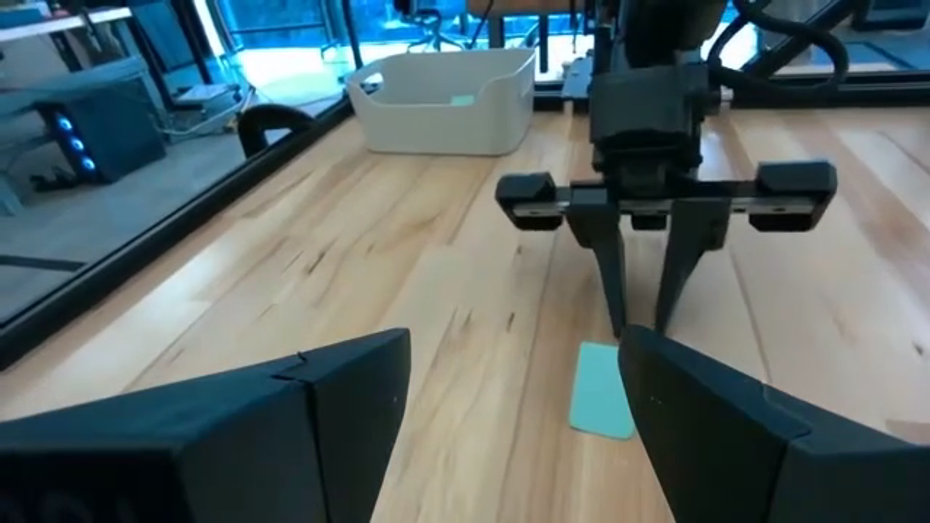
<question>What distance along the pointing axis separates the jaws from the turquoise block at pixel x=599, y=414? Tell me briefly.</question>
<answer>Around 0.095m forward.</answer>
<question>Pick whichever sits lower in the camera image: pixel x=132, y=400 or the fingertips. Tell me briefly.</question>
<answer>Pixel x=132, y=400 is lower in the camera image.</answer>
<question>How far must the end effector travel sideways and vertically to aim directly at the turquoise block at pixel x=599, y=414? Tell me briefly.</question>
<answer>0.053m to the right and 0.092m down, then it's aligned.</answer>
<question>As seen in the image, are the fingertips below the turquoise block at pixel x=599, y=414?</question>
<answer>No.</answer>
